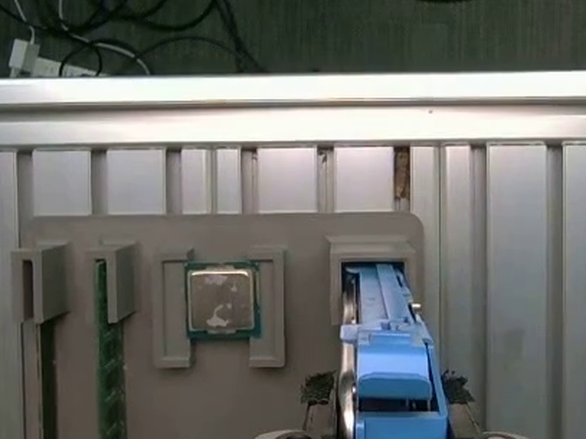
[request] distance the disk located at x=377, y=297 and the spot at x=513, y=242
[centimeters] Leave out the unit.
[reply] 12.8
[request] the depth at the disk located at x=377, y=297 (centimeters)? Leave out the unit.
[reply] 19.7
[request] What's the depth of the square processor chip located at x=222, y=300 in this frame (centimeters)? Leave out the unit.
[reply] 28.6
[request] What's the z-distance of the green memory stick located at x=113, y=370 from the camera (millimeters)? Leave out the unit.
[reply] 293
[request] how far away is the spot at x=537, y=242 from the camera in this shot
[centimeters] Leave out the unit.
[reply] 28.9
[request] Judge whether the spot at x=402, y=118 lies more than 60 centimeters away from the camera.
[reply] nope
